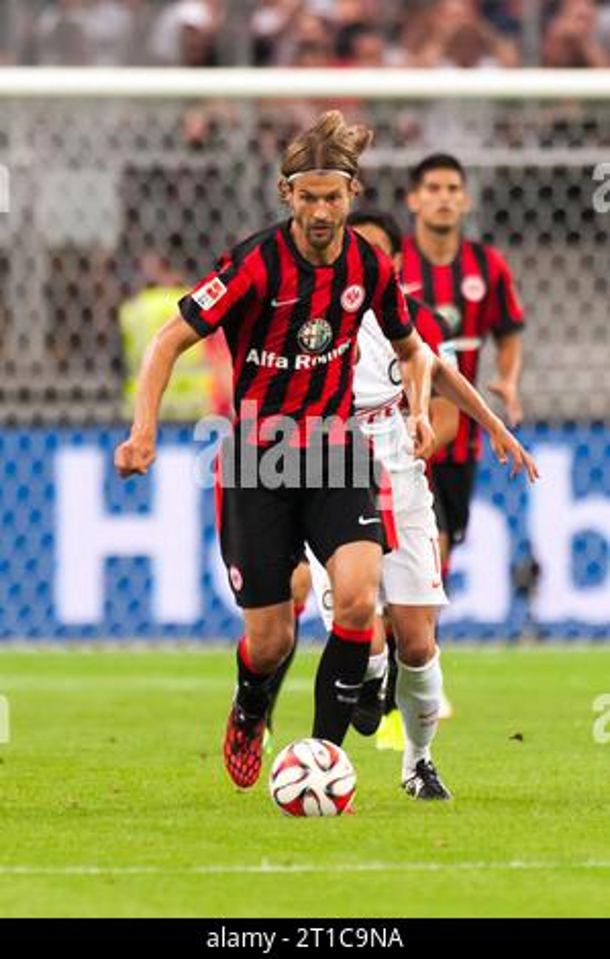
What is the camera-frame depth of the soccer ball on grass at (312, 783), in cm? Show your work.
Opposite edges: (268, 778), (356, 777)
Physical span parallel to the image plane ≈ 27.0 cm
Span in pixels = √((356 − 268)² + (778 − 777)²) = 88 px
Focal length ≈ 4750 px
Depth = focal length × physical span / span in pixels = 4750 × 27.0 / 88 = 1457.4 cm
